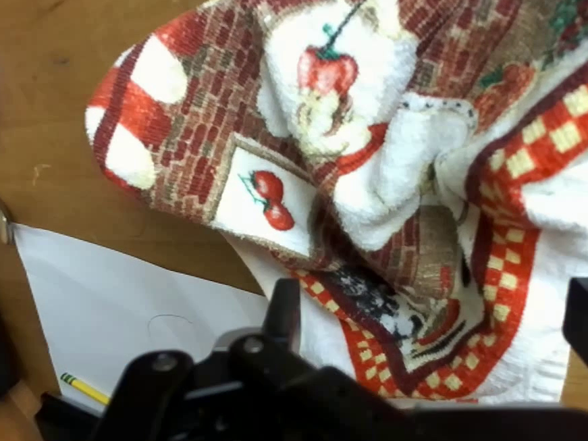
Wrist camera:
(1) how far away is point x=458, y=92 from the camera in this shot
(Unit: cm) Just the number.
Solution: 18.6
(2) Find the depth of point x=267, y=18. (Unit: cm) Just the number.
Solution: 20.3
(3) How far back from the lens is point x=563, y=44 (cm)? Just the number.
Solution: 15.4
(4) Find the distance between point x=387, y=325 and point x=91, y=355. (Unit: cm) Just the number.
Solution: 33.0
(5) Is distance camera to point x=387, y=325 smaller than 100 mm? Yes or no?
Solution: No.
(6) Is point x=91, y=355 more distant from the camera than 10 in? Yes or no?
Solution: Yes.
